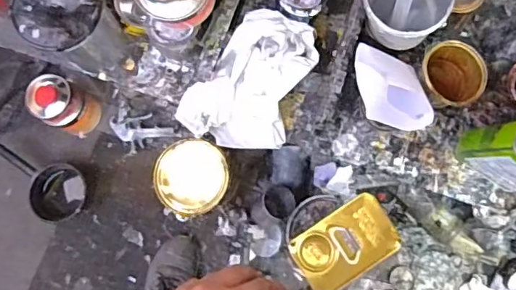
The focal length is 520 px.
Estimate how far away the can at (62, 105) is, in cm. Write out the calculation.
Opposite edges: (28, 84), (96, 127)
Real size ≈ 19.6 cm
Size in the image = √((96 - 28)² + (127 - 84)²) = 80 px
Depth = focal length × real size / size in the image = 520 × 19.6 / 80 = 127.4 cm
